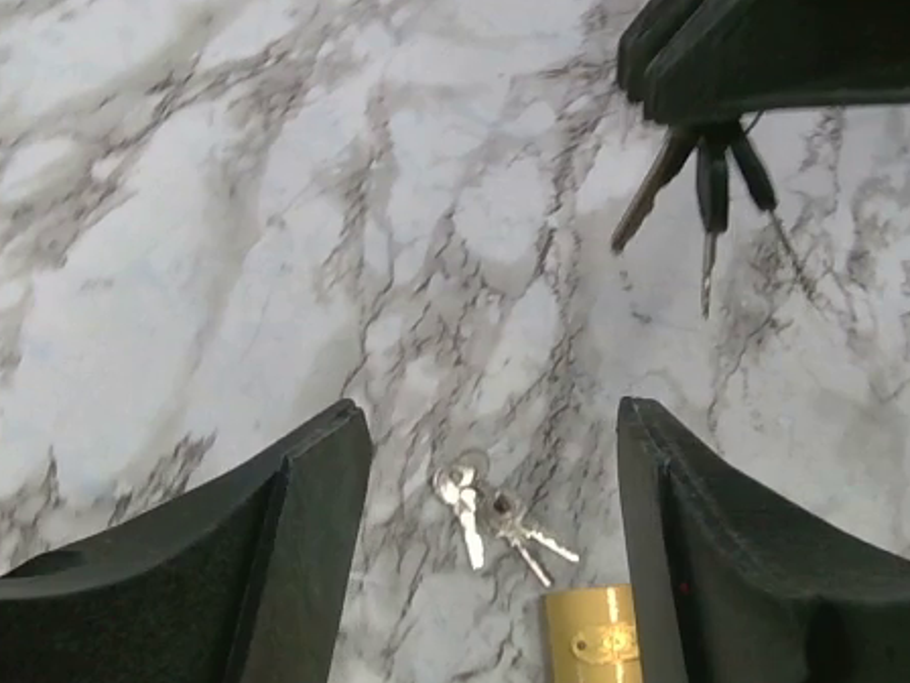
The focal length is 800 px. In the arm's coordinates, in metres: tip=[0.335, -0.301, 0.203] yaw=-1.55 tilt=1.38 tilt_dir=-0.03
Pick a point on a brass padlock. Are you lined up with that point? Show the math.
Brass padlock: pixel (592, 621)
Going straight down, the gripper lands at: (400, 593)
Gap right in the picture ~ 0.072 m
Gap up in the picture ~ -0.010 m
Picture right, in the arm's axes = (cos(yaw), sin(yaw)) = (cos(-1.55), sin(-1.55)) = (0.021, -1.000)
Picture up, in the arm's axes = (-sin(yaw), cos(yaw)) = (1.000, 0.021)
Move = gap right * picture right + gap up * picture up = 0.072 * (0.021, -1.000) + (-0.010) * (1.000, 0.021) = (-0.008, -0.072) m
New position = tip + move = (0.335, -0.301) + (-0.008, -0.072) = (0.327, -0.373) m
Distance to move = sqrt((-0.008)**2 + (-0.072)**2) = 0.072 m
Lined up (within 0.02 m)? 0.072 >= 0.02, so no
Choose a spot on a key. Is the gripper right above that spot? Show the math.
Key: pixel (677, 145)
Going straight down, the gripper lands at: (400, 593)
Gap right in the picture ~ 0.038 m
Gap up in the picture ~ 0.061 m
Picture right, in the arm's axes = (cos(yaw), sin(yaw)) = (cos(-1.55), sin(-1.55)) = (0.021, -1.000)
Picture up, in the arm's axes = (-sin(yaw), cos(yaw)) = (1.000, 0.021)
Move = gap right * picture right + gap up * picture up = 0.038 * (0.021, -1.000) + 0.061 * (1.000, 0.021) = (0.062, -0.037) m
New position = tip + move = (0.335, -0.301) + (0.062, -0.037) = (0.397, -0.338) m
Distance to move = sqrt(0.062**2 + (-0.037)**2) = 0.072 m
Lined up (within 0.02 m)? 0.072 >= 0.02, so no
